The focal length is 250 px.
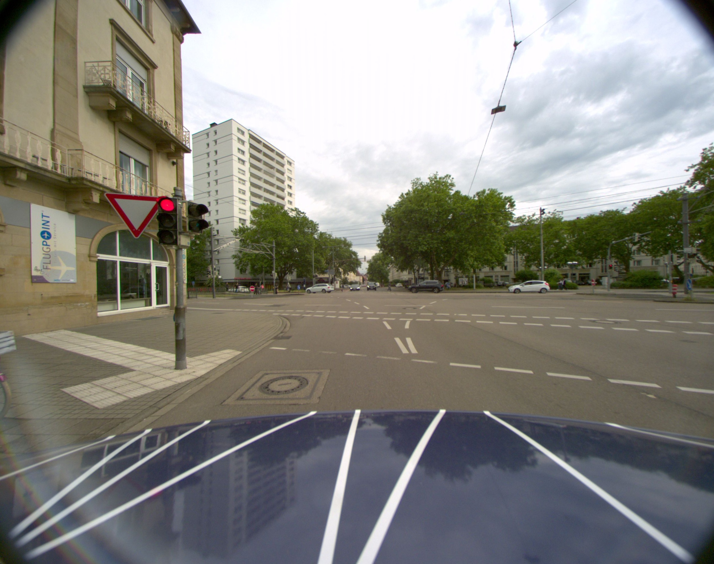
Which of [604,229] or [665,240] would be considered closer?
[665,240]

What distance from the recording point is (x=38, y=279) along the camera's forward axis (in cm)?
712

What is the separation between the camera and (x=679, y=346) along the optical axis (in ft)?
19.5

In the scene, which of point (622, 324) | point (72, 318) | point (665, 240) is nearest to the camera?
point (72, 318)

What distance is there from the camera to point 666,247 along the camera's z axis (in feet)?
162

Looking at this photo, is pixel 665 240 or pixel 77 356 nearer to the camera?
pixel 77 356

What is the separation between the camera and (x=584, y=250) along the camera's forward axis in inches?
2412

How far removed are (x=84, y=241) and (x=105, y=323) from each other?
291 cm

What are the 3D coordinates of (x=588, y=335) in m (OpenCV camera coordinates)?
(6.52, 1.43, 7.11)

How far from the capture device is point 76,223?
8.10 m

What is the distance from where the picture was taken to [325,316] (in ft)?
41.3

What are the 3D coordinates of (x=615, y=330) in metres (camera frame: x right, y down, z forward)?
(7.95, 1.42, 7.75)

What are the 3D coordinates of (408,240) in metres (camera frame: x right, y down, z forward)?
(8.10, -7.19, 40.21)

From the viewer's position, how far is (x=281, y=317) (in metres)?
12.4

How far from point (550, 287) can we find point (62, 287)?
35936 mm

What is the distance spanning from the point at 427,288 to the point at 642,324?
23.6m

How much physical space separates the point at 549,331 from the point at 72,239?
15.3 meters

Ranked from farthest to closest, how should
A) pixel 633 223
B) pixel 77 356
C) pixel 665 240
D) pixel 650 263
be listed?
1. pixel 650 263
2. pixel 633 223
3. pixel 665 240
4. pixel 77 356

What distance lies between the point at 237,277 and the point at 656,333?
7006cm

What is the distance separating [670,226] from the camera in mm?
47312

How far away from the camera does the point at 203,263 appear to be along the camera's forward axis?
65.0 m

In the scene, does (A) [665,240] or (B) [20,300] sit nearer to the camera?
(B) [20,300]

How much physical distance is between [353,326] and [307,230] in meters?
57.0
